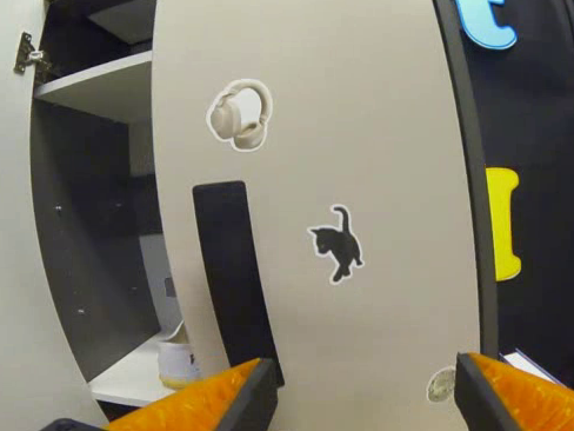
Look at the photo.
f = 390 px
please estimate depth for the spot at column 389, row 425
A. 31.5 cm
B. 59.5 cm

A.

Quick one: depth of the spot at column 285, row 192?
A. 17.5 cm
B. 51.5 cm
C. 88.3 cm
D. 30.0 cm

D.

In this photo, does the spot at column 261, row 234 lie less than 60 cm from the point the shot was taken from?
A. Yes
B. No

A.

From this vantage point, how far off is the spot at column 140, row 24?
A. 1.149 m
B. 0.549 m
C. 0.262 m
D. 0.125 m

B.

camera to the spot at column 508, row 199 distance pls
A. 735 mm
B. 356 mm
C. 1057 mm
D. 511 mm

A.

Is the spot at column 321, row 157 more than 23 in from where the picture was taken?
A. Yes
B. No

B.

